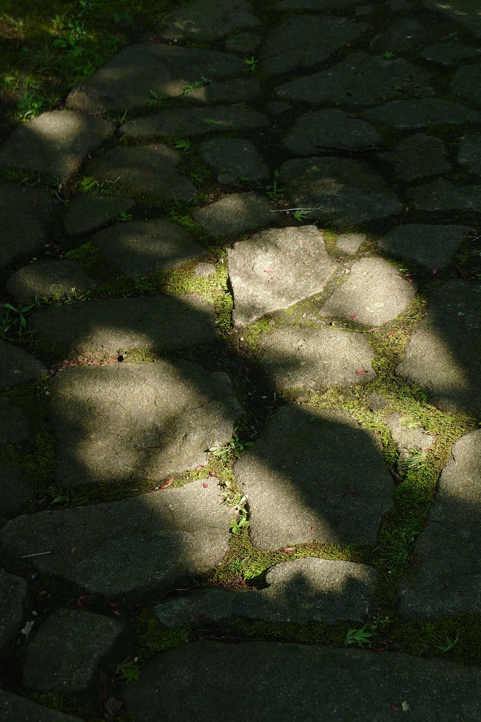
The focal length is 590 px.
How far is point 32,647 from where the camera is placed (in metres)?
1.51

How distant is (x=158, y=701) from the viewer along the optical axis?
140 centimetres

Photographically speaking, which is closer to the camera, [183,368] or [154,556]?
[154,556]

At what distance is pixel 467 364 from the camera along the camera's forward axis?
204 cm

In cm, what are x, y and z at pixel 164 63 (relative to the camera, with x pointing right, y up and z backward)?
(-49, 193, -384)

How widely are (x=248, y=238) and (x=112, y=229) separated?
65 cm

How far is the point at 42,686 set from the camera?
4.70ft

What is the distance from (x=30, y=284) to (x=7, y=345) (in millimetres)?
367

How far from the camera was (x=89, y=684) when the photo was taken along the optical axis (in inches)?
57.0

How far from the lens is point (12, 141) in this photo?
3.23m

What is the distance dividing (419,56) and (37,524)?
350 centimetres

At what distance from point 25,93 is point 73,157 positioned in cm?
70

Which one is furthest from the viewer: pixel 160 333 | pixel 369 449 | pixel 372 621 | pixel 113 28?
pixel 113 28

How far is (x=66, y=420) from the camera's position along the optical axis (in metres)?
2.06

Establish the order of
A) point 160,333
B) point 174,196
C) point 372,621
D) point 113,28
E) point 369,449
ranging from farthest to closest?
point 113,28, point 174,196, point 160,333, point 369,449, point 372,621

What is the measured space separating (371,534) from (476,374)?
2.31 ft

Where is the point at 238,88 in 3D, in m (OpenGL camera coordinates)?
(-0.01, 1.70, -3.68)

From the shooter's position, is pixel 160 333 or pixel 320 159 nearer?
pixel 160 333

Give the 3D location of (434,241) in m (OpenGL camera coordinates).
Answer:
(0.82, 0.51, -2.50)

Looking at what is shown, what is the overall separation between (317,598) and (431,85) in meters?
3.07

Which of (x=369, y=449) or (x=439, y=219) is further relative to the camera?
(x=439, y=219)

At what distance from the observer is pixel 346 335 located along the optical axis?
227 centimetres

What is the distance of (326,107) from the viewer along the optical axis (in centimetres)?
343
